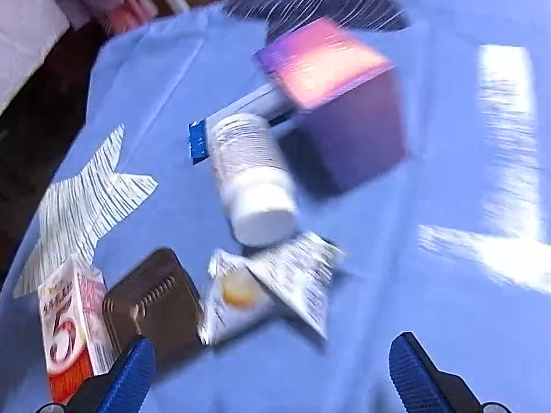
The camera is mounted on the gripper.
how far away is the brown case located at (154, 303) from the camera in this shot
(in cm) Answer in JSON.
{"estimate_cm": 21.1}
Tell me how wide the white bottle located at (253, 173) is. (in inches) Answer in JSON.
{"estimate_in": 1.7}
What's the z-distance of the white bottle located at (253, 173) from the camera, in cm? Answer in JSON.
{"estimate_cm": 20.0}
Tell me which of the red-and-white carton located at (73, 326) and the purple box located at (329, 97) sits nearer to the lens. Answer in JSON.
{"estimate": "purple box"}
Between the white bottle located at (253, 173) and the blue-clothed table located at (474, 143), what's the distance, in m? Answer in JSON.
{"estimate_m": 0.146}
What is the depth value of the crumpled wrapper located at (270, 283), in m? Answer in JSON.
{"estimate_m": 0.187}
